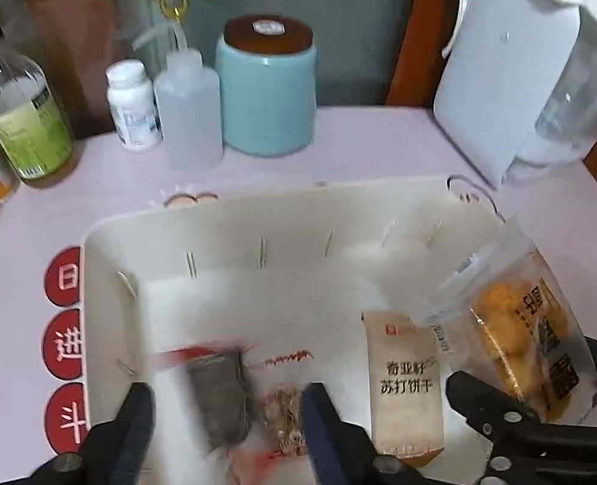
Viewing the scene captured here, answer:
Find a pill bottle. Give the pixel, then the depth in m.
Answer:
(133, 105), 0.334 m

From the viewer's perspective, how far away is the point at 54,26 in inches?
11.52

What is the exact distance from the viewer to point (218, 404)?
247 mm

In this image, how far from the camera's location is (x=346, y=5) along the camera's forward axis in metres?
0.402

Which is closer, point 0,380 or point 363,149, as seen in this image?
point 0,380

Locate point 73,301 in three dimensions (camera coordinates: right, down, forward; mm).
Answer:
(-193, 48, 276)

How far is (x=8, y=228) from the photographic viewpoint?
1.014ft

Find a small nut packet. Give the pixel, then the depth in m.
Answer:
(286,415), 0.242 m

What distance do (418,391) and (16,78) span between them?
445mm

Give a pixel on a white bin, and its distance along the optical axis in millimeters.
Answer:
[117, 265], 255 millimeters

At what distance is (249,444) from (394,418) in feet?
0.359

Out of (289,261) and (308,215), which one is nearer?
(308,215)

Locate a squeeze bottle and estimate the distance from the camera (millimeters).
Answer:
(192, 117), 329 millimeters

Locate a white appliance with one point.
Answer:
[527, 66]

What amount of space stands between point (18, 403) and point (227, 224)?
0.227 metres

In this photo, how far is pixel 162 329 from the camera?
27.4 cm

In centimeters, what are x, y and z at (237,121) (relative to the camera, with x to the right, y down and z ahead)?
(-5.7, -12.5, 36.4)

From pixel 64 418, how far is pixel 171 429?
89mm

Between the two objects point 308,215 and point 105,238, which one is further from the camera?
point 308,215

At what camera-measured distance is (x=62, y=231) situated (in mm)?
316

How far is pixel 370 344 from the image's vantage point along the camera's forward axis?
28.9 cm

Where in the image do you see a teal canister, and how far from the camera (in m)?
[266,87], 0.329 m

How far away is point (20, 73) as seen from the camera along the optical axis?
0.251 metres
